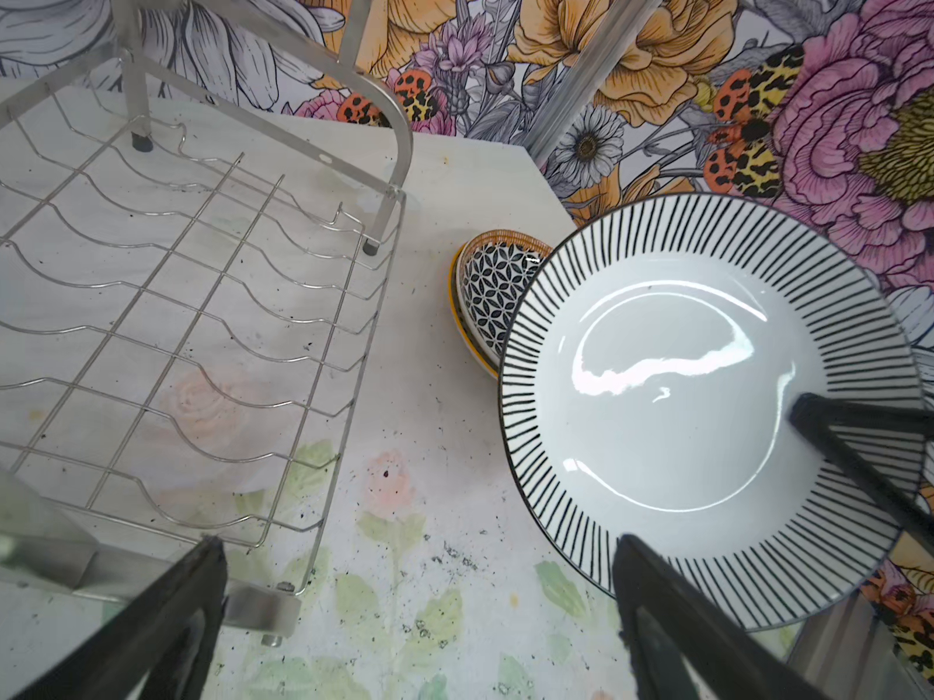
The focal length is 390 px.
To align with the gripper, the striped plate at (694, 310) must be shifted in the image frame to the left.
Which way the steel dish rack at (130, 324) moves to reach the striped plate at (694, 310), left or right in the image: right.
